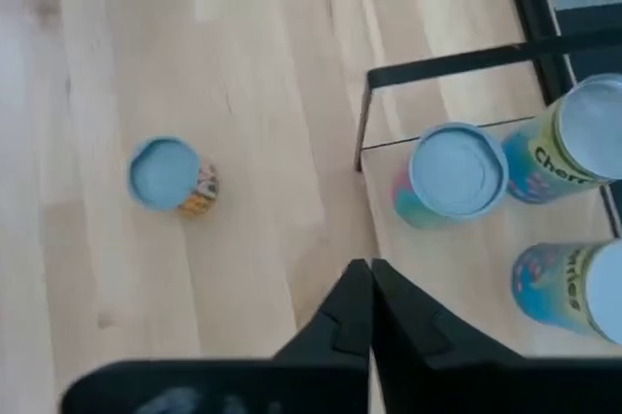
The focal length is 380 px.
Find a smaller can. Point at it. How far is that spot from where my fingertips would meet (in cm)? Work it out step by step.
Where the fingertips would meet: pixel (366, 274), depth ≈ 10.9 cm
Smaller can: pixel (172, 182), depth ≈ 33.1 cm
Forward = object depth - fingertip depth = 33.1 - 10.9 = 22.2 cm
Right of the fingertips ≈ -14.6 cm
Down from the fingertips ≈ -4.2 cm
Total distance = √(forward² + right² + down²) = √(22.2² + (-14.6)² + (-4.2)²) = 26.9 cm
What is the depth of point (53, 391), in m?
0.360
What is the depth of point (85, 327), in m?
0.367
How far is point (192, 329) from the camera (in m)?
0.364
